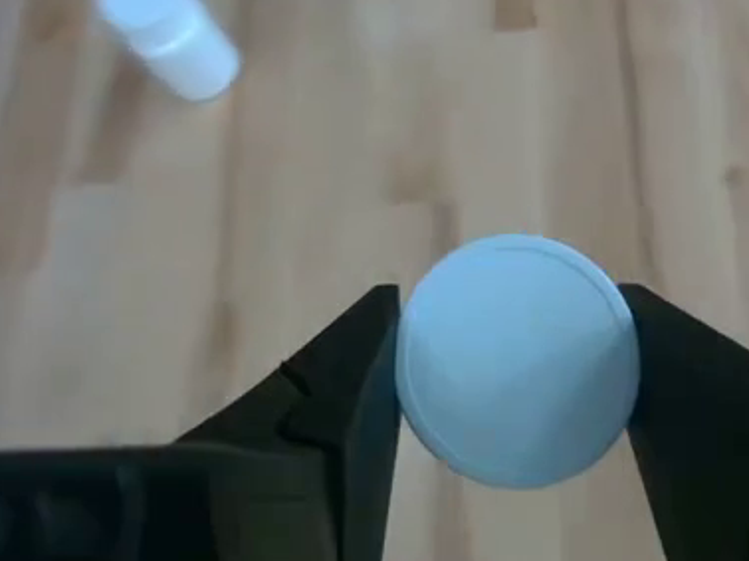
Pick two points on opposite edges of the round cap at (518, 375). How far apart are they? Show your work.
Physical span ≈ 3.5 cm
Edges: (518, 234), (518, 486)
Span in the image = 486 - 234 = 252 px
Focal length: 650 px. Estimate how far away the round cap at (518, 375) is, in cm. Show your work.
Depth = focal length × physical span / span in the image = 650 × 3.5 / 252 = 9.0 cm
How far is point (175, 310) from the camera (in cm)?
32.3
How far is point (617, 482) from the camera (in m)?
0.281
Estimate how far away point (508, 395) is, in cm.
9.0
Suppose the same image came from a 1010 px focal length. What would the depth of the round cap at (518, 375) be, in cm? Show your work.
Depth = focal length × physical span / span in the image = 1010 × 3.5 / 252 = 14.0 cm
